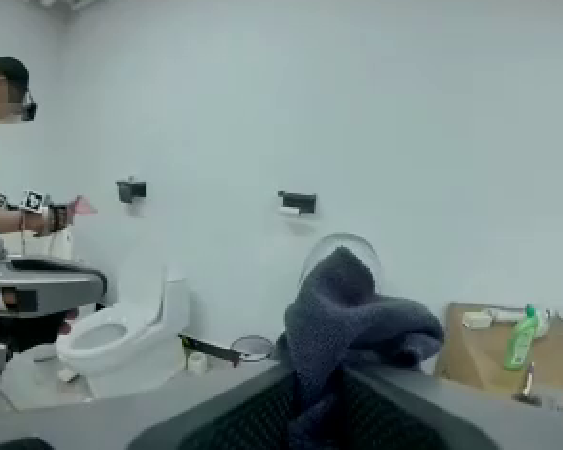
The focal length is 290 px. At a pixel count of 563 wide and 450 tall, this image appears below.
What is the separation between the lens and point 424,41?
42.02 inches

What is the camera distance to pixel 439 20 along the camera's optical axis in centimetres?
102.2

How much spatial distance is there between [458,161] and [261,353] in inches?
56.29

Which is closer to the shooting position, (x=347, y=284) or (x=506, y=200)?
(x=347, y=284)

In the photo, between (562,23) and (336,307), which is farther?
(562,23)

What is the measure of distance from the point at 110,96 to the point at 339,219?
175.0cm

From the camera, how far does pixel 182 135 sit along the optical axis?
1.600 meters

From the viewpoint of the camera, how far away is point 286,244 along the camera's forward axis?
1.472 metres

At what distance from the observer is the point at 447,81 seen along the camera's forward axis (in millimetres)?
1064

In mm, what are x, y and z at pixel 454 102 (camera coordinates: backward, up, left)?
(-1068, 543, -749)

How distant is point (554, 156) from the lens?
930 mm

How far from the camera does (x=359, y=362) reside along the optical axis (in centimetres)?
9.3

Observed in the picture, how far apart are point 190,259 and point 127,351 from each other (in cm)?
62.5

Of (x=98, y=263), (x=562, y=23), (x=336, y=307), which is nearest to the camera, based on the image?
(x=336, y=307)

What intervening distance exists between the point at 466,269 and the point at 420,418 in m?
1.372

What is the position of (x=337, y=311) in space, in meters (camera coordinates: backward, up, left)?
(-0.099, -0.031, -0.020)

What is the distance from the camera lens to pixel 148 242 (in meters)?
1.518

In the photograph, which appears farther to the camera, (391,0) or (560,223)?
(391,0)

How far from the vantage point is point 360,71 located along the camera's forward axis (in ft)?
3.928

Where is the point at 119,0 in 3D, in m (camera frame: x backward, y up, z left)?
(-1.671, 1.587, 1.219)

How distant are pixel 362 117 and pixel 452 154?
0.439 metres

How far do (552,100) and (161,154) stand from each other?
206.8 cm

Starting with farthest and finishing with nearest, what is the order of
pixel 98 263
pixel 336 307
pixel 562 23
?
pixel 98 263 > pixel 562 23 > pixel 336 307
